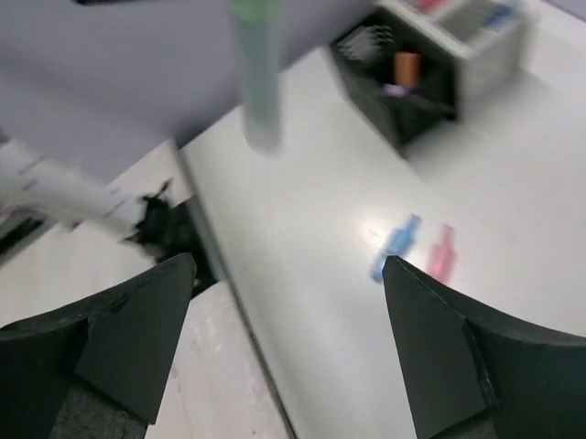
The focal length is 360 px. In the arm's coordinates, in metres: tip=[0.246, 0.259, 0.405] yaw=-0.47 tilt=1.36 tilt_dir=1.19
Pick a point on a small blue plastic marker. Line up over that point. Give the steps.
Small blue plastic marker: pixel (399, 241)
Where the gripper would land: (405, 356)
Error right in the image ≈ 0.012 m
Error up in the image ≈ 0.154 m
Image right, in the arm's axes = (cos(yaw), sin(yaw)) = (cos(-0.47), sin(-0.47)) = (0.892, -0.453)
Image up, in the arm's axes = (-sin(yaw), cos(yaw)) = (0.453, 0.892)
Move = error right × image right + error up × image up = 0.012 × (0.892, -0.453) + 0.154 × (0.453, 0.892) = (0.080, 0.132) m
New position = tip + move = (0.246, 0.259) + (0.080, 0.132) = (0.326, 0.391) m
Distance to move = √(0.080² + 0.132²) = 0.154 m
Lined up to begin with (within 0.02 m)? 0.154 ≥ 0.02, so no
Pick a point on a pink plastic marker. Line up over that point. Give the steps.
Pink plastic marker: pixel (442, 256)
Where the gripper would land: (405, 356)
Error right in the image ≈ 0.066 m
Error up in the image ≈ 0.126 m
Image right, in the arm's axes = (cos(yaw), sin(yaw)) = (cos(-0.47), sin(-0.47)) = (0.892, -0.453)
Image up, in the arm's axes = (-sin(yaw), cos(yaw)) = (0.453, 0.892)
Move = error right × image right + error up × image up = 0.066 × (0.892, -0.453) + 0.126 × (0.453, 0.892) = (0.116, 0.082) m
New position = tip + move = (0.246, 0.259) + (0.116, 0.082) = (0.362, 0.341) m
Distance to move = √(0.116² + 0.082²) = 0.142 m
Lined up to begin with (within 0.02 m)? 0.142 ≥ 0.02, so no
